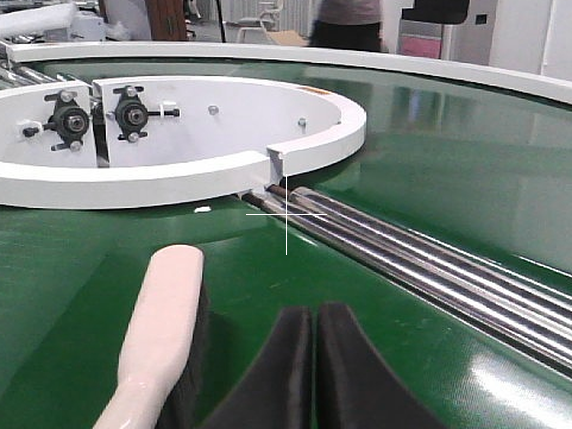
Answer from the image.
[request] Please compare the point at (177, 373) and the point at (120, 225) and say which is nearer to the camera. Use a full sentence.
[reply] Of the two, the point at (177, 373) and the point at (120, 225), the one nearest the camera is the point at (177, 373).
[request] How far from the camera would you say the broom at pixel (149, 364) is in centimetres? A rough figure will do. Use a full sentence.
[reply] From where the picture was taken, the broom at pixel (149, 364) is about 30 cm away.
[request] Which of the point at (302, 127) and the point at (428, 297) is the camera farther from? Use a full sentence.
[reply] Comparing the point at (302, 127) with the point at (428, 297), the object at greater depth is the point at (302, 127).
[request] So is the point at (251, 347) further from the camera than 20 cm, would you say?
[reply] Yes
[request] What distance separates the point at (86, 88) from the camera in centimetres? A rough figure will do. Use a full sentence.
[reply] Judging by eye, the point at (86, 88) is 106 cm from the camera.
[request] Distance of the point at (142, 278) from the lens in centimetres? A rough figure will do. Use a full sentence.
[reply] The depth of the point at (142, 278) is 50 cm.
